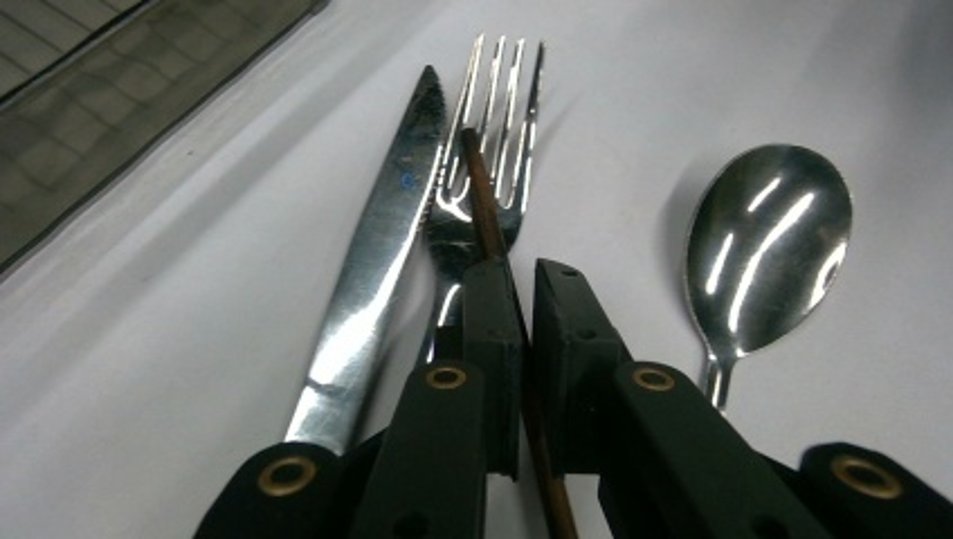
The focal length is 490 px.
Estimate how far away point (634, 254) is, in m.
0.122
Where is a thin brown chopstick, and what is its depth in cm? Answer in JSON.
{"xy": [484, 203], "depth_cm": 12.1}
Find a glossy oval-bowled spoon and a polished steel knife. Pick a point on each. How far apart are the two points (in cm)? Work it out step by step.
Glossy oval-bowled spoon: pixel (769, 241), depth ≈ 10.9 cm
Polished steel knife: pixel (371, 279), depth ≈ 11.3 cm
Difference across the image ≈ 9.1 cm
Depth difference = 11.3 - 10.9 = 0.4 cm
Distance = sqrt(difference across the image^2 + depth difference^2) = sqrt(9.1^2 + 0.4^2) = 9.1 cm
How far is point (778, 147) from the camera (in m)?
0.112
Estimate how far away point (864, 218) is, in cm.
12.9
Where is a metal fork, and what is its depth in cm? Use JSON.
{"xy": [511, 221], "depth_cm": 12.3}
